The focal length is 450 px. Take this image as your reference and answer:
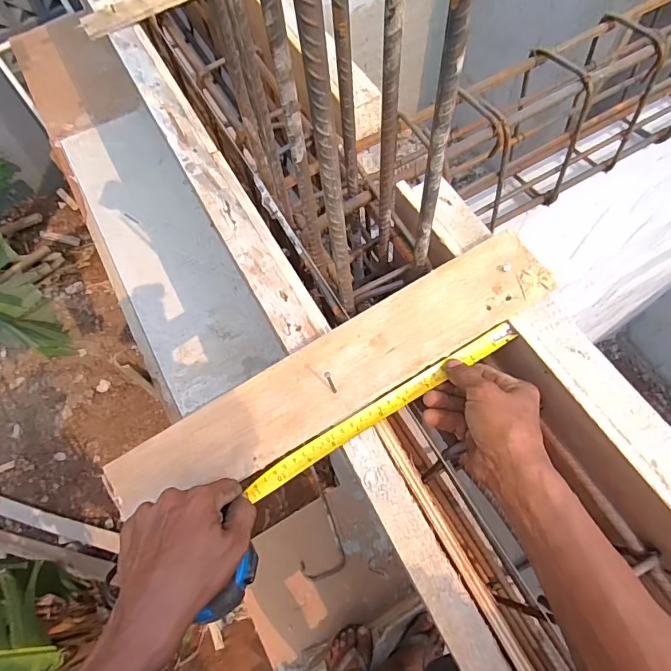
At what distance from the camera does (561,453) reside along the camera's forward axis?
1.403ft

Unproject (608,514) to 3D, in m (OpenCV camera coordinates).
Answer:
(0.246, 0.161, 0.406)

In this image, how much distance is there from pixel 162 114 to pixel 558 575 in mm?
634

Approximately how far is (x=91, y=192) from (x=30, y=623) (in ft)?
4.761

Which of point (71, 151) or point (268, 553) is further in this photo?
point (71, 151)

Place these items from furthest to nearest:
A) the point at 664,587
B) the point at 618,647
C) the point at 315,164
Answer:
the point at 315,164, the point at 664,587, the point at 618,647

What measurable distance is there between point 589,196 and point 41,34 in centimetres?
246.0

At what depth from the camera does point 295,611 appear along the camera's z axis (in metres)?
1.178

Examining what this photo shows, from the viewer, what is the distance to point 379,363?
413 millimetres

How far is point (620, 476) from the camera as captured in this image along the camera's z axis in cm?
39.4

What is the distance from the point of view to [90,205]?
163.4 centimetres

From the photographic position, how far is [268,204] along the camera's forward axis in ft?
1.749

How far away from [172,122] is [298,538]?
1074 millimetres

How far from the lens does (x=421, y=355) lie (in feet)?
1.344

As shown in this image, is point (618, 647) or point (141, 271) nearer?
point (618, 647)

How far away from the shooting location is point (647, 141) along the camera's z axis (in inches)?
32.63

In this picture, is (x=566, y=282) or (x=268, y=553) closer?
(x=268, y=553)

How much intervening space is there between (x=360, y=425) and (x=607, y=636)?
0.222m

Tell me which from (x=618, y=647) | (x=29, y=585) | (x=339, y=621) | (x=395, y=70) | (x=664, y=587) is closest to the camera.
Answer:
(x=618, y=647)

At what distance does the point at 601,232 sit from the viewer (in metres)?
1.136

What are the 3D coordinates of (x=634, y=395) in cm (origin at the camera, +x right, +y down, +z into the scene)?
(25.6, 5.2, 38.6)

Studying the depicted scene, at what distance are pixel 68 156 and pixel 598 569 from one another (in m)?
2.019

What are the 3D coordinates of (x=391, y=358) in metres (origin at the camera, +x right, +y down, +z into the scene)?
(0.051, 0.021, 0.412)
